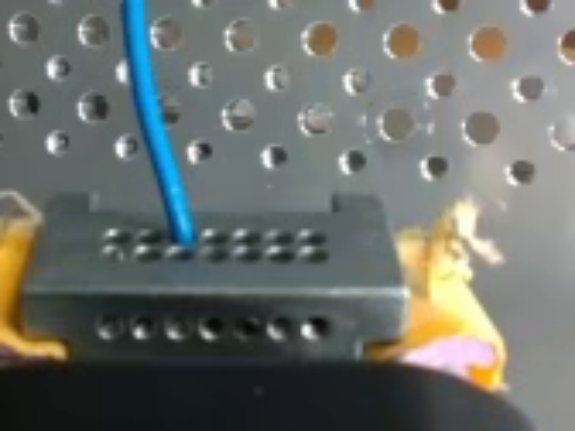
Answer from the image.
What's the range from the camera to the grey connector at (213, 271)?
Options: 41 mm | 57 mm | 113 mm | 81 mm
113 mm
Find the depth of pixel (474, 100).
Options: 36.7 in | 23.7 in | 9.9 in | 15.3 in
9.9 in
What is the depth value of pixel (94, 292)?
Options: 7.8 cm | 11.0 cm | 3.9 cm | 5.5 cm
11.0 cm
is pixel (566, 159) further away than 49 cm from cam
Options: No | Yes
No
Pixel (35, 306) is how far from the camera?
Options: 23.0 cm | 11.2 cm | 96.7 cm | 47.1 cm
11.2 cm
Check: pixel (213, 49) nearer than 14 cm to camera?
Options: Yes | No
No
